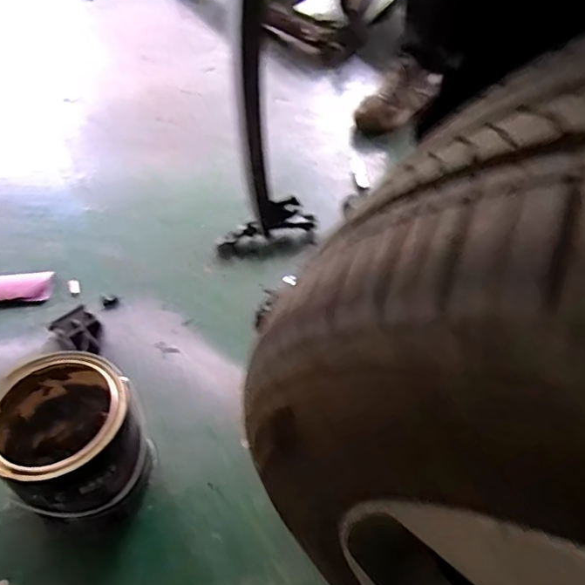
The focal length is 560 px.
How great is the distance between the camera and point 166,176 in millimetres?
1164

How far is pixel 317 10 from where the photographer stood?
1.795 metres

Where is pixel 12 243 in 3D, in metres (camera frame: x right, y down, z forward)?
(-0.522, -0.090, 1.041)

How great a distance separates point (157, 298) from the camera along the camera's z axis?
0.940 metres

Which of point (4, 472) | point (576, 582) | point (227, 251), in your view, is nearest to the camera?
point (576, 582)

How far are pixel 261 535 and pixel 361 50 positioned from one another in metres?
1.281

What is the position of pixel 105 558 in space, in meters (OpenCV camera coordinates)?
(-0.219, 0.312, 0.640)

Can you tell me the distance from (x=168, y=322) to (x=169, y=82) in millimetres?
832

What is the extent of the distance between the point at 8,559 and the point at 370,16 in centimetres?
148.7

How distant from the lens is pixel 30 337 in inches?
34.44

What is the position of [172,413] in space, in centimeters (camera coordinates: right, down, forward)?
(-17.0, 17.1, 78.0)

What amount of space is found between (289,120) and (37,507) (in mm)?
958

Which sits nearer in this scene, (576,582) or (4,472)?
(576,582)

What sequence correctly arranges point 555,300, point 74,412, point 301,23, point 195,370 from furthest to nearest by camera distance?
point 301,23
point 195,370
point 74,412
point 555,300

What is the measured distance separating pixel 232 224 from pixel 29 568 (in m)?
0.619

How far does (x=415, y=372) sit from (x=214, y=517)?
60.3cm

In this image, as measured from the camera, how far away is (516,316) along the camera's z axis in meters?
0.128

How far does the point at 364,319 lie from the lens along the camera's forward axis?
0.572 ft

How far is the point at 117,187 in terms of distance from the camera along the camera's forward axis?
115.8cm

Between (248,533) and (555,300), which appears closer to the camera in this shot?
(555,300)

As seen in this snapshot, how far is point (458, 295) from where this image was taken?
14.2 centimetres

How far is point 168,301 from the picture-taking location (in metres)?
0.933
